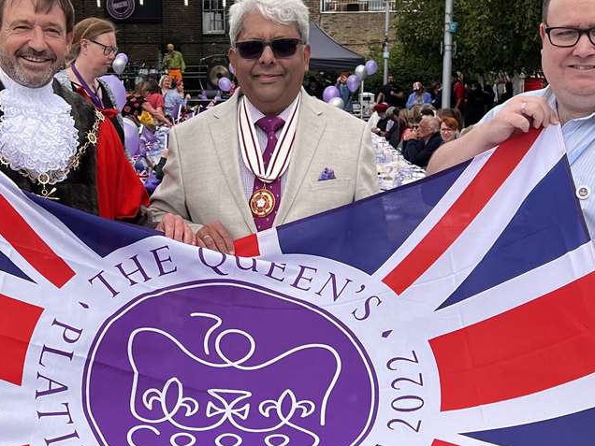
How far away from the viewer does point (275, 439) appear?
89.7 inches

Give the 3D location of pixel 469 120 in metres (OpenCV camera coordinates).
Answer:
(4.88, -2.96, 27.11)

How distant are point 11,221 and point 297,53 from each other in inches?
37.2

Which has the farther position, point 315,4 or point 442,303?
point 315,4

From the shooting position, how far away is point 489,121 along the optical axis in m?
2.49

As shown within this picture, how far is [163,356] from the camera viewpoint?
2.42m

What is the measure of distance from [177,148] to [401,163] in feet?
3.02

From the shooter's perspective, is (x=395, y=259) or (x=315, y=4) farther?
(x=315, y=4)

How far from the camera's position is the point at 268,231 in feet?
8.31

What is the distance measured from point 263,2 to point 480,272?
3.20 ft

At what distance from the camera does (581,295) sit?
2.27 m

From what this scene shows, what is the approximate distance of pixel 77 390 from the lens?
235 cm

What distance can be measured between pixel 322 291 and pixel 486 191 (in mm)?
501

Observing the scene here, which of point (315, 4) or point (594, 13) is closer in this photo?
point (594, 13)

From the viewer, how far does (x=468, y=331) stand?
7.88 feet

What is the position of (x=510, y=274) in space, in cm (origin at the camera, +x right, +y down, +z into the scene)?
(53, 13, 239)

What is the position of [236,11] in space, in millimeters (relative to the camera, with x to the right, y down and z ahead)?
(-181, -619, 2700)

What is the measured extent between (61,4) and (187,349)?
3.39ft

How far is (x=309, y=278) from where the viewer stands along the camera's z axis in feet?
8.24

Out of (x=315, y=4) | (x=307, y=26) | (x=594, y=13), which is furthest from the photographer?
(x=315, y=4)

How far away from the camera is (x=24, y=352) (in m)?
2.38

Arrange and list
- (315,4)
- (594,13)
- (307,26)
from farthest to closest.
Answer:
(315,4), (307,26), (594,13)

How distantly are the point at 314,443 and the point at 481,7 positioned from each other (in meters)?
21.3
